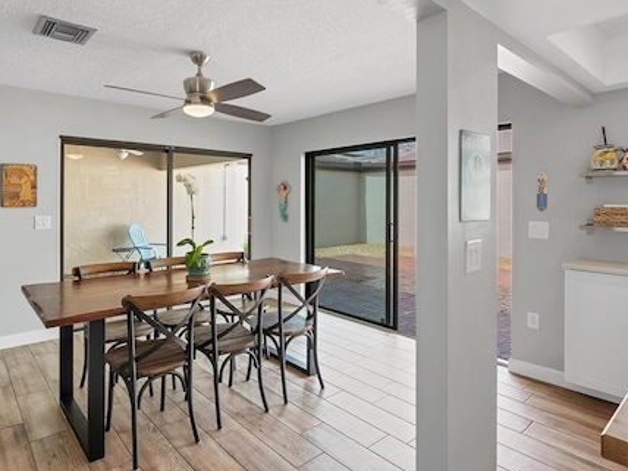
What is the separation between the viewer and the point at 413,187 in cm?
463

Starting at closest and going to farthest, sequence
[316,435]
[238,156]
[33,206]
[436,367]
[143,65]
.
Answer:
[436,367] → [316,435] → [143,65] → [33,206] → [238,156]

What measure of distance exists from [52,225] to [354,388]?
128 inches

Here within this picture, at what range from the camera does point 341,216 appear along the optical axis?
17.0 feet

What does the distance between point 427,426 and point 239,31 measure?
2.41 meters

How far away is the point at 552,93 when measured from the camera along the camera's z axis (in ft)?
9.73

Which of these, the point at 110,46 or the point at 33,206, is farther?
the point at 33,206

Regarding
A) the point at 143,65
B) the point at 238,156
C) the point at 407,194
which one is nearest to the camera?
the point at 143,65

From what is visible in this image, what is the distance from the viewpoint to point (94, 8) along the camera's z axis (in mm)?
2097

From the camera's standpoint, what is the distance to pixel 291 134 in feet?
18.1

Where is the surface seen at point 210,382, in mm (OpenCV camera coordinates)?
(-817, 1132, 3126)

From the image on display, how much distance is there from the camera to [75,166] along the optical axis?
4.02 meters

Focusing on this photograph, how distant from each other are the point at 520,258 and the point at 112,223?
4.04 meters

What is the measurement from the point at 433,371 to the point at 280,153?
4.41 metres

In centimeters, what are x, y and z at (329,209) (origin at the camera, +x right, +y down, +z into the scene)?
(16, -35, 533)

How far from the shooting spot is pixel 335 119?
4.98 metres

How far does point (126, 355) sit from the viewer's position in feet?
7.51

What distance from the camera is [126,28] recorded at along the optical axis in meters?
2.37

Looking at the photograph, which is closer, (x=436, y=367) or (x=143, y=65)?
(x=436, y=367)

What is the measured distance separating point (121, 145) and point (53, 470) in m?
3.29

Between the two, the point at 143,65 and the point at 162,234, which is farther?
the point at 162,234

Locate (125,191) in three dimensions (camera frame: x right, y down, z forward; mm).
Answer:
(-2204, -513, 4437)

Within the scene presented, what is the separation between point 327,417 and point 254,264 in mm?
1491
